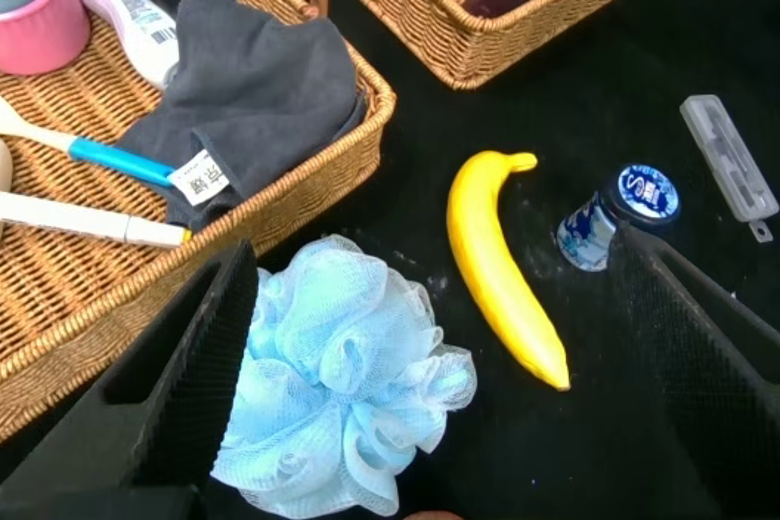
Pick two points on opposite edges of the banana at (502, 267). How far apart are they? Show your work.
Real size: about 15.5 cm
Edge pixels: (485, 153), (517, 361)
Size in pixels = sqrt((517 - 485)^2 + (361 - 153)^2) = 210 px
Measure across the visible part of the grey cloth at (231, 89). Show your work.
Real size: about 16.0 cm
Edge pixels: (135, 152), (331, 25)
Size in pixels = sqrt((331 - 135)^2 + (152 - 25)^2) = 234 px
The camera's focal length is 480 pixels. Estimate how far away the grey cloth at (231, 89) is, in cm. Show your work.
Depth = focal length * real size / size in pixels = 480 * 16.0 / 234 = 32.8 cm
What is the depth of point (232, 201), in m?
0.298
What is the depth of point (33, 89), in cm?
34.0
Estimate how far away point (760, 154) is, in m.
0.444
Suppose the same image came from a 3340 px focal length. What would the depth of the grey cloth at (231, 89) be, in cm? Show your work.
Depth = focal length * real size / size in pixels = 3340 * 16.0 / 234 = 228.4 cm
